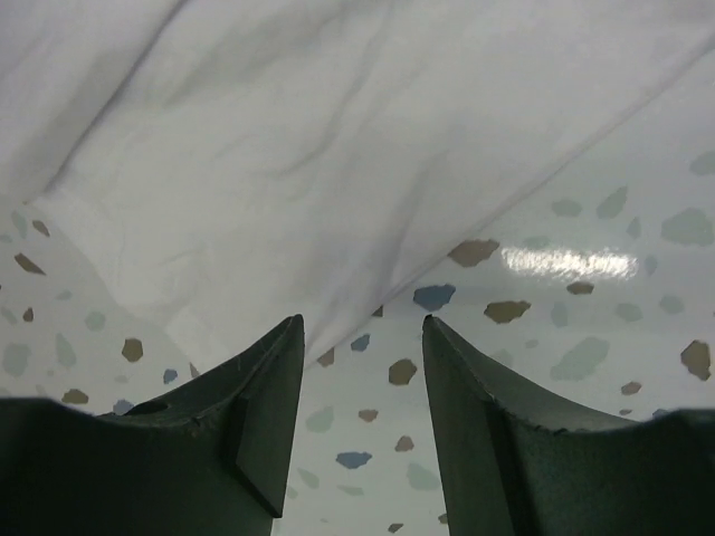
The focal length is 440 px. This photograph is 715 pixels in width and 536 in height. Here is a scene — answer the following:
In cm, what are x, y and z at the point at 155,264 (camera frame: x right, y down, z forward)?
(-10.4, -0.5, 21.6)

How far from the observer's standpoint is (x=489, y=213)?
180 millimetres

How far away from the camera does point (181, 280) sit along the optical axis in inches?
8.52

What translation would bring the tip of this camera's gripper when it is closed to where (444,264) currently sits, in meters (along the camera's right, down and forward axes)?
(0.035, -0.023, 0.041)

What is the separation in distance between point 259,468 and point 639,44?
7.09 inches

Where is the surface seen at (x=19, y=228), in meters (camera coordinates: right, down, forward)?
(-0.179, -0.024, 0.224)

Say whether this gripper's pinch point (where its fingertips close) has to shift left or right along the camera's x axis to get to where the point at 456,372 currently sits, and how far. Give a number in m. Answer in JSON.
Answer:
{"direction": "right", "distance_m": 0.022}

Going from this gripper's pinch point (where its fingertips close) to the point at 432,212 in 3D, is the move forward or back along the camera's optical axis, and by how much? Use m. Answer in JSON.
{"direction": "forward", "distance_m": 0.035}

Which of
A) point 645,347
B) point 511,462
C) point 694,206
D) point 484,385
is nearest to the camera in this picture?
point 511,462

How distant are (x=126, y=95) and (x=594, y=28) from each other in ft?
0.623

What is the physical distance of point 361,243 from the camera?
194 millimetres

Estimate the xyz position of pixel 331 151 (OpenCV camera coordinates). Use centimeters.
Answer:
(-1.5, -5.2, 18.3)

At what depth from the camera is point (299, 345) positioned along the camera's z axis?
136mm

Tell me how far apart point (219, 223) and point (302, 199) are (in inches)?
1.67

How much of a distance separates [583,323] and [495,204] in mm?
65

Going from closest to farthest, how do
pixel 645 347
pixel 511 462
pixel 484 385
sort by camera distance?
pixel 511 462, pixel 484 385, pixel 645 347

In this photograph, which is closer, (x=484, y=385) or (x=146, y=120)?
(x=484, y=385)

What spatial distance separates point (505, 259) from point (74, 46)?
20.7 cm

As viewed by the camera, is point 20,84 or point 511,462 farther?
point 20,84

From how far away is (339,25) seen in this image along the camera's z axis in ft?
0.549

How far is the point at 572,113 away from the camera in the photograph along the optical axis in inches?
6.41

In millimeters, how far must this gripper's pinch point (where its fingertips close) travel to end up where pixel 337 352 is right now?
68

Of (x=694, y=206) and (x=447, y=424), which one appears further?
(x=694, y=206)

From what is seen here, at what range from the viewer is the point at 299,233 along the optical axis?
19.8cm

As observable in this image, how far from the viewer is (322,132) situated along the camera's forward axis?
181 mm

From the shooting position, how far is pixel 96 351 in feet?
0.790

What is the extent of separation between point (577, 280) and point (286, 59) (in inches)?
5.87
